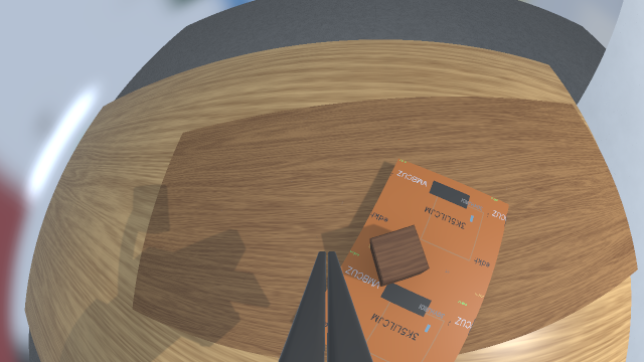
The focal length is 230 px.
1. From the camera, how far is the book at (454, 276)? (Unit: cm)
15.2 centimetres or so.
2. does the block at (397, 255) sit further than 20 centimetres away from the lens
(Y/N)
N.
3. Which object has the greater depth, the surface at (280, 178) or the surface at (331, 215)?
The surface at (280, 178) is more distant.
